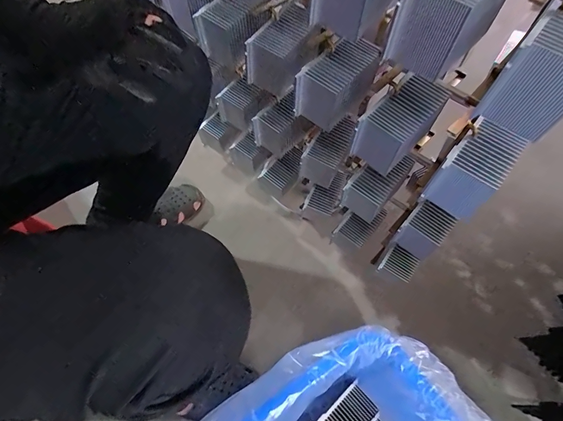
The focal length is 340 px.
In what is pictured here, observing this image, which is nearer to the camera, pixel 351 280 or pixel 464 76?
pixel 464 76

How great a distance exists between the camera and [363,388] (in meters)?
0.553

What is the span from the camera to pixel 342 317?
64.6cm

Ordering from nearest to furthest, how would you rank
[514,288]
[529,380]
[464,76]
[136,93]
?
[136,93] → [464,76] → [529,380] → [514,288]

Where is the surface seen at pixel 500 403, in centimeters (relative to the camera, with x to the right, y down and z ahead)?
(39.4, 34.8, 61.4)

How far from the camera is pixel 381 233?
2.659ft

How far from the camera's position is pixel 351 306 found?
66.9cm

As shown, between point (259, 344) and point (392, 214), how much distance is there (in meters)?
0.422

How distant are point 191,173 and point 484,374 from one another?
75.4cm

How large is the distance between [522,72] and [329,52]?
0.215m

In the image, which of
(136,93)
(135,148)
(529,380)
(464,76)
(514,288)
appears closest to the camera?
(136,93)

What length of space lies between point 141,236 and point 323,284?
493 millimetres

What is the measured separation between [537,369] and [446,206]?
477 millimetres

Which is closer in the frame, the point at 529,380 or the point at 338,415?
the point at 338,415

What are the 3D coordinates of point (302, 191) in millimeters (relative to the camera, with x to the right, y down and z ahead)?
(52, -46, 832)

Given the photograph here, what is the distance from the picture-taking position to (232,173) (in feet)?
2.841

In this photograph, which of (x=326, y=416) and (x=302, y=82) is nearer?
(x=302, y=82)

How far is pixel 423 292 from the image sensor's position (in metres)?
0.737

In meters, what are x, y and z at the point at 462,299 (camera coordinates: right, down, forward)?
(0.375, 0.185, 0.704)

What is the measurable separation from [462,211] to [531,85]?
0.142m

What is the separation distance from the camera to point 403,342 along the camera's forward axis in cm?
40.4

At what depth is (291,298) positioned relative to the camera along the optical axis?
65.7cm

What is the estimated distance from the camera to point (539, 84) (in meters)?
0.237
